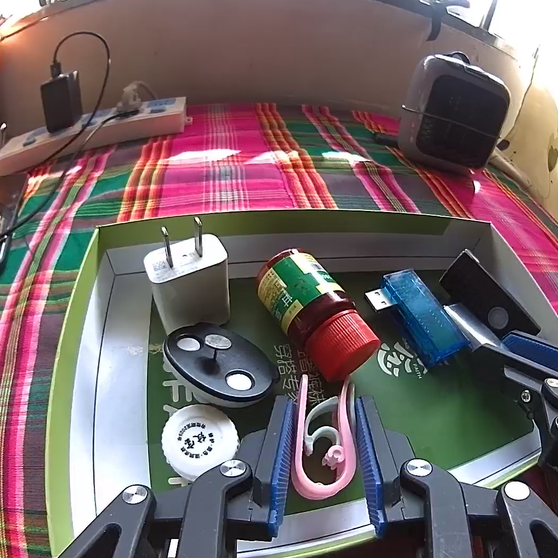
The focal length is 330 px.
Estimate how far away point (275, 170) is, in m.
0.251
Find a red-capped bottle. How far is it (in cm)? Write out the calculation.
Location: (297, 290)
Opposite edges: (271, 259), (359, 366)
Size in the image = √((359 − 271)² + (366 − 259)²) = 139 px
Actual size ≈ 5.9 cm
Distance from the camera = focal length × actual size ÷ size in the image = 330 × 5.9 ÷ 139 = 14.0 cm
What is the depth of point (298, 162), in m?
0.265
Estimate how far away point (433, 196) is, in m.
0.279
